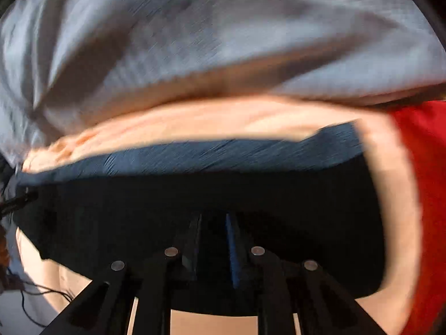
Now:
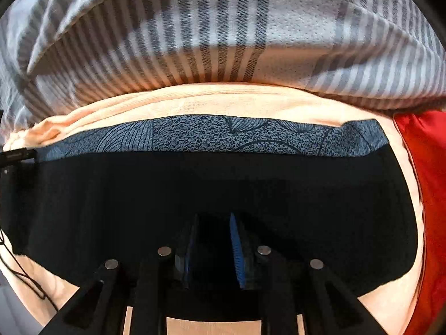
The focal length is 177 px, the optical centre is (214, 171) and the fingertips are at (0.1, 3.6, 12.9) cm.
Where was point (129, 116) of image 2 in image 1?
[124, 139]
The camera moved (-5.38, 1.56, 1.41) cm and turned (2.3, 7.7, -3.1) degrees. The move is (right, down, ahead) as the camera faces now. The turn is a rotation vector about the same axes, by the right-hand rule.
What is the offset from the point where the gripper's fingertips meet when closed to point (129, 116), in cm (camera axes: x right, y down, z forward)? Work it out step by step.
In image 1: (124, 139)
Lens distortion: too large to triangulate
Estimated depth ≈ 14.9 cm
Right of the camera ≈ -8.1 cm
Down from the camera ≈ -5.3 cm
Offset = (right, down, depth) − fingertips = (-8.1, -5.3, 14.9) − (0.1, 3.6, 12.9) = (-8.2, -8.9, 2.0) cm
Would closing now pinch that exact spot? no
